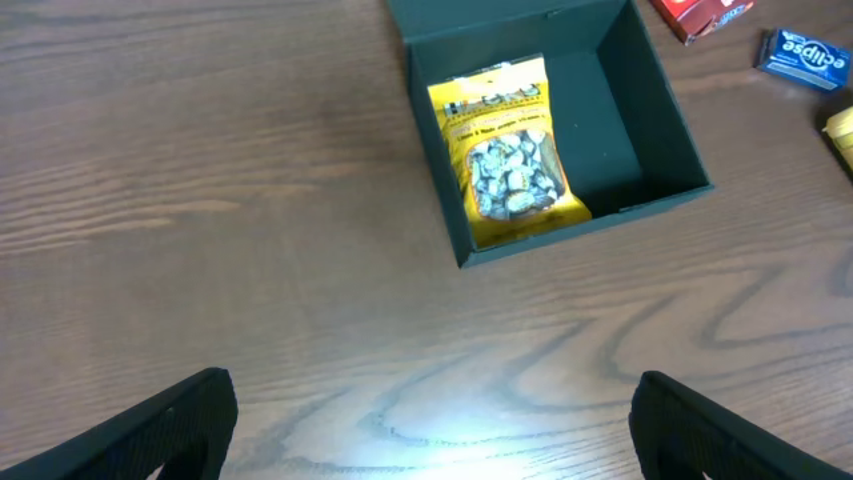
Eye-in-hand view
Prompt: What's the distance between the gripper's fingertips and the yellow snack packet at pixel <507, 152>?
1. 22 centimetres
2. 15 centimetres
3. 45 centimetres
4. 31 centimetres
Response: 4

